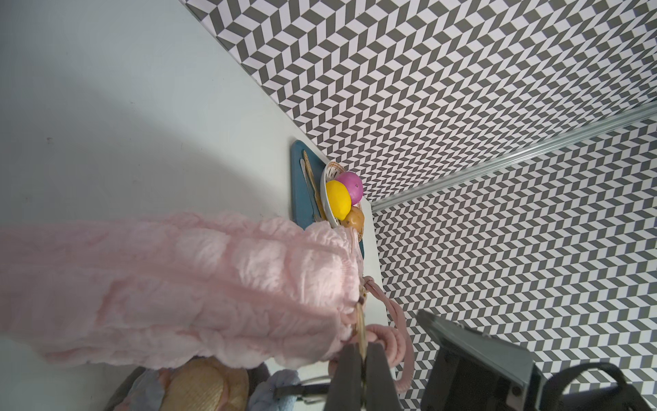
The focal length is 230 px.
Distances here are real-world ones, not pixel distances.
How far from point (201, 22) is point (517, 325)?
986mm

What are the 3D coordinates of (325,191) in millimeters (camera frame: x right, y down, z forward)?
(-31, -47, 531)

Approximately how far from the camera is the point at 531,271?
0.677 meters

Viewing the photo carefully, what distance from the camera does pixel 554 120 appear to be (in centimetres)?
65.0

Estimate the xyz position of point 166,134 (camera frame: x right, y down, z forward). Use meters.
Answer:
(-0.212, -0.090, 0.281)

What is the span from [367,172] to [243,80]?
0.432 m

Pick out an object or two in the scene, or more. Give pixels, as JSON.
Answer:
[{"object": "pale pink quilted bag", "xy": [178, 285]}]

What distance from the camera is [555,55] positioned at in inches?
19.00

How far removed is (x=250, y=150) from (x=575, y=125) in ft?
2.964

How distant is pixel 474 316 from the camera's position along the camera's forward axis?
720mm

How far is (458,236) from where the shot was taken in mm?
791

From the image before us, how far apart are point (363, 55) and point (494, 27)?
0.775 ft

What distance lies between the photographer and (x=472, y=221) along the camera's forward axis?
78.3 centimetres

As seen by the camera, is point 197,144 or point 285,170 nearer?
point 197,144

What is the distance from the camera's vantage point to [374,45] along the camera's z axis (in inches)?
16.61

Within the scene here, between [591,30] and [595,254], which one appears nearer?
[591,30]

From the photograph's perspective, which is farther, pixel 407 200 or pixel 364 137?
pixel 407 200

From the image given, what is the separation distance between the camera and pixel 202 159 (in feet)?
1.049
